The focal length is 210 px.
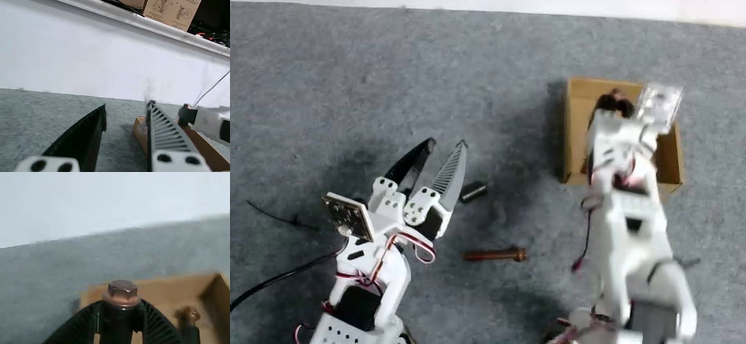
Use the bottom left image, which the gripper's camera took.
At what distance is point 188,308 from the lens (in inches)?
8.92

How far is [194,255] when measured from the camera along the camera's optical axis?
314mm

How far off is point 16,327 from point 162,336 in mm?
223

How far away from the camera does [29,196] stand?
0.329 meters

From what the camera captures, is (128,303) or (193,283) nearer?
(128,303)

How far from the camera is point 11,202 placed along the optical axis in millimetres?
332

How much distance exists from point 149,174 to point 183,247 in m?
0.125

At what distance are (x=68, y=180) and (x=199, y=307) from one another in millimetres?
254

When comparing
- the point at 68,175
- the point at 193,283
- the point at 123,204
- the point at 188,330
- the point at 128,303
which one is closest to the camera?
the point at 128,303

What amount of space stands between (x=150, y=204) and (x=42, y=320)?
242mm

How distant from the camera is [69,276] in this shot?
0.315 metres

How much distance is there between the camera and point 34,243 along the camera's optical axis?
0.378 meters

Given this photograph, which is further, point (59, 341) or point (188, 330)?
point (188, 330)

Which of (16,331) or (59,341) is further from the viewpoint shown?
(16,331)

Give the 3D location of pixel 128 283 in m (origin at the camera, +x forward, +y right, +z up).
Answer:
(0.118, 0.008, -0.015)

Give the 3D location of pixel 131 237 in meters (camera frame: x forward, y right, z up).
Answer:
(0.374, 0.030, 0.037)

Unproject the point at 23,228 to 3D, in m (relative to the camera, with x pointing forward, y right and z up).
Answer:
(0.359, -0.150, 0.048)

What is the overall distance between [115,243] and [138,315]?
258 mm

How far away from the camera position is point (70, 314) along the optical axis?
261mm

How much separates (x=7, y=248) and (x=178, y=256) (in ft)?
0.953

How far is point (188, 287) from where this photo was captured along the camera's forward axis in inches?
9.11

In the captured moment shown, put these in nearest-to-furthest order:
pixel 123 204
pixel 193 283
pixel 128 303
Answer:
pixel 128 303, pixel 193 283, pixel 123 204

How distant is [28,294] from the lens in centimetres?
29.8
